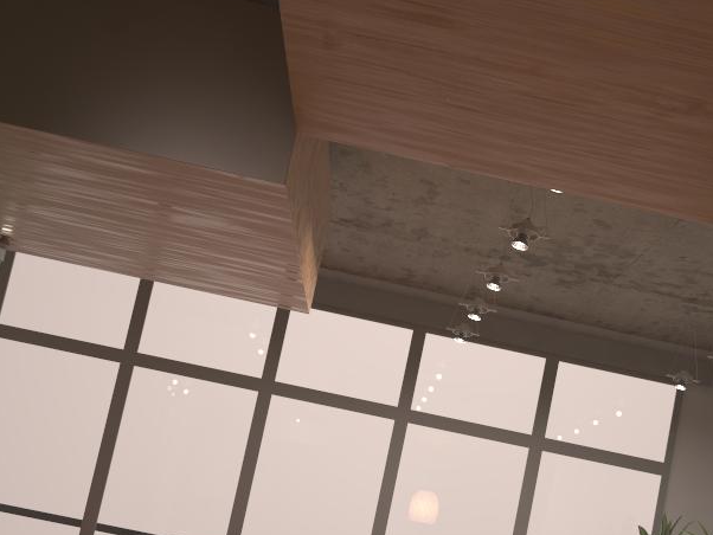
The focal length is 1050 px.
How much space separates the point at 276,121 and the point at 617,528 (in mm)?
5122

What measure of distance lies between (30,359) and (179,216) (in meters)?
4.07

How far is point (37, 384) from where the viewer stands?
767 cm

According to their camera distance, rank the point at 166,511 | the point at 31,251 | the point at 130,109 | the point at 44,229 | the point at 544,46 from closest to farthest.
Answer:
1. the point at 544,46
2. the point at 130,109
3. the point at 44,229
4. the point at 31,251
5. the point at 166,511

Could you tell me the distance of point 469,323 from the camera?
305 inches

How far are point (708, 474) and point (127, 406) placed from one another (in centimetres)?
433

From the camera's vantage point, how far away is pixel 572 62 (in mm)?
2562

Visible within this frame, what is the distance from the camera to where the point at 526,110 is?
2888 mm

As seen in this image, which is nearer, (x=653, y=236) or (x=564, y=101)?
(x=564, y=101)

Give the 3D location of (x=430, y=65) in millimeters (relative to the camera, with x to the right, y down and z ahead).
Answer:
(193, -512, 2760)

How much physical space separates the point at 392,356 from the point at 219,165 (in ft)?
14.7

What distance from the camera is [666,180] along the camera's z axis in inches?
123

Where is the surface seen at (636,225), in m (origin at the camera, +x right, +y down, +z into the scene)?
(1.45, -0.22, 5.42)

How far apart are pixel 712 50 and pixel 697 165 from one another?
0.67m

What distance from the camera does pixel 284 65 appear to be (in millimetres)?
3514

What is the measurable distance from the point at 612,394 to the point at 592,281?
144 cm

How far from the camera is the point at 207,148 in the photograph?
3.45 metres

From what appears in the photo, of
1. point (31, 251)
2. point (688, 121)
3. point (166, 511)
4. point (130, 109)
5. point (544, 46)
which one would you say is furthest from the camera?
point (166, 511)

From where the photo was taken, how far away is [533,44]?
8.28 ft

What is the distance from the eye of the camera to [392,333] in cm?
778

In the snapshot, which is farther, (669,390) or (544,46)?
(669,390)

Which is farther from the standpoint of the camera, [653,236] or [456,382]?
[456,382]

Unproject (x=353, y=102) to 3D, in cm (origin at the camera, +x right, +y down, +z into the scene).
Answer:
(0, -47, 311)
